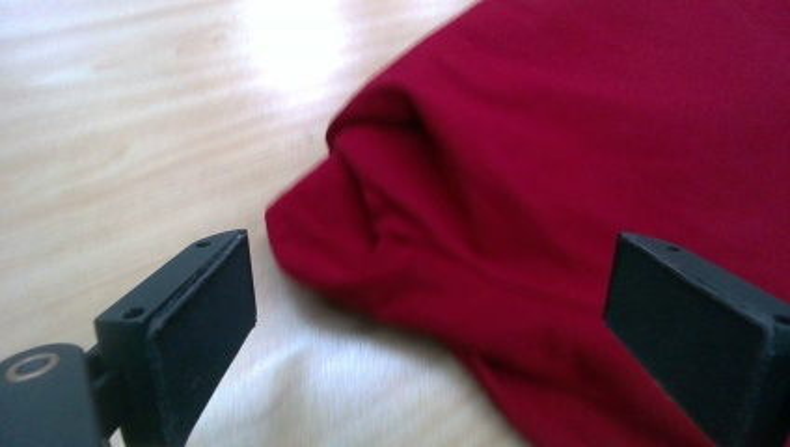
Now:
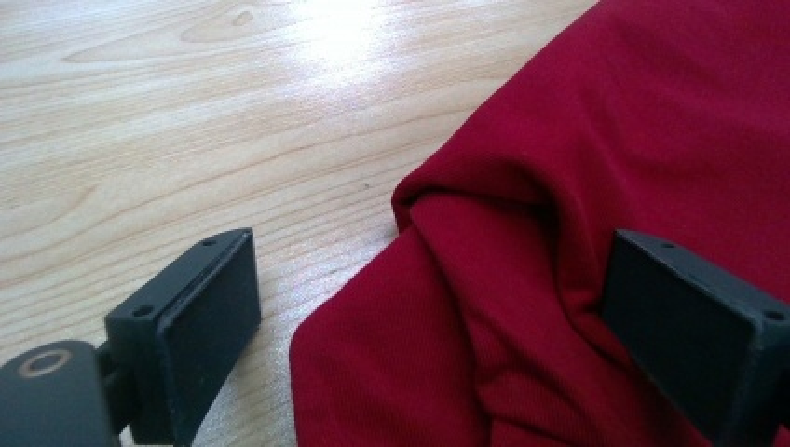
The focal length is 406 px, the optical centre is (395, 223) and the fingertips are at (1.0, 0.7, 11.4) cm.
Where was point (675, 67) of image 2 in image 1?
[502, 49]
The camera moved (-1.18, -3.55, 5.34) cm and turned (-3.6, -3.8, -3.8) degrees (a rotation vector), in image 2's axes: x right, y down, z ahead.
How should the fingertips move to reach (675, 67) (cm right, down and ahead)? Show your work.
In image 1: (502, 49)
Lens distortion: small
Without the rotation = (502, 49) rotated by (3.6, 3.8, 3.8) degrees = (548, 23)
Parallax in x = 548 - 675 = -127 px
Pixels from centre = 548 - 395 = 153 px
Depth = (focal length * move right - pixels from centre * move ahead) / parallax = (406 * (-1.18) - 153 * 5.34) / (-127) = (-479.08 - 817.02) / (-127) = -1296.1 / (-127) = 10.2 cm
Right of the camera = (x - centre x) * depth / focal length = (675 - 395) * 10.2 / 406 = 7.0 cm
Down from the camera = (y - centre y) * depth / focal length = (67 - 223) * 10.2 / 406 = -3.9 cm
From the fingertips = (right, down, depth) - fingertips = (7.0, -3.9, 10.2) - (1.0, 0.7, 11.4) = (6.0, -4.6, -1.2) cm
Would the fingertips close on that exact spot? no
